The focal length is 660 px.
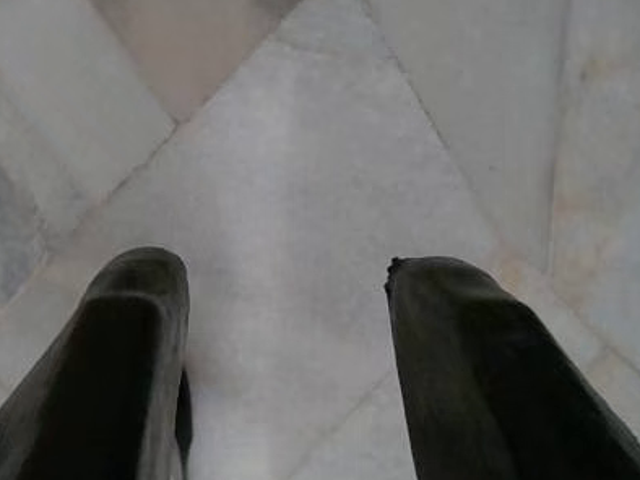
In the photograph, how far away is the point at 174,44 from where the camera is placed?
647 millimetres

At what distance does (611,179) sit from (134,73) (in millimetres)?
506

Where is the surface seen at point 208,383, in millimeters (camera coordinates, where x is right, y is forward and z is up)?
(-112, 646, -144)

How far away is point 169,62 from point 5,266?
264 mm

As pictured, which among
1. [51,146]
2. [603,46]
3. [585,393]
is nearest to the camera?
[585,393]

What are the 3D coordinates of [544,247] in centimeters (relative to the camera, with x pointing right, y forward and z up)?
(22.9, 70.4, -0.8)

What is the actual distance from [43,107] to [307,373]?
1.241 ft

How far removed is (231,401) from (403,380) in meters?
0.58

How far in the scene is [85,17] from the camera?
634mm

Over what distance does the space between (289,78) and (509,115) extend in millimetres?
231

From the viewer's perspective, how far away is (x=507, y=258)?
2.287ft

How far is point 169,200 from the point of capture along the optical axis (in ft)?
2.11

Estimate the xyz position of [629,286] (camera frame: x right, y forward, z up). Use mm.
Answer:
(318, 718, -48)

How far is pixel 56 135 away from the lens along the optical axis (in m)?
0.63

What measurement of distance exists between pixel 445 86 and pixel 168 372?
650 millimetres

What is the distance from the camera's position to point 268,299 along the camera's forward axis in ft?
2.16

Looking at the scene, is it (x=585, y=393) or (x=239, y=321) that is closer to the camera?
(x=585, y=393)

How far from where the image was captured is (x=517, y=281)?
701 mm

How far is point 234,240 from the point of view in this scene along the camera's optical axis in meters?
0.65

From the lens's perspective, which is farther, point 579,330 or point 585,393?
point 579,330

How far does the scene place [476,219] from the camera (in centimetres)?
69.2

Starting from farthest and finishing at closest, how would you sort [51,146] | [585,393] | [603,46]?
[603,46] > [51,146] > [585,393]

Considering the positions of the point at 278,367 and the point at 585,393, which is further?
the point at 278,367
